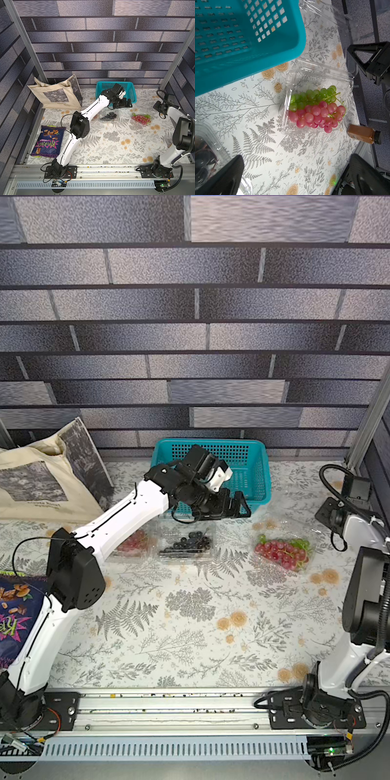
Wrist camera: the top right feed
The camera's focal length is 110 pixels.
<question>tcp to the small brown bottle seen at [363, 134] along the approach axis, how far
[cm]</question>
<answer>23</answer>
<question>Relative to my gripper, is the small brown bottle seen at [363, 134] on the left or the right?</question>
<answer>right</answer>
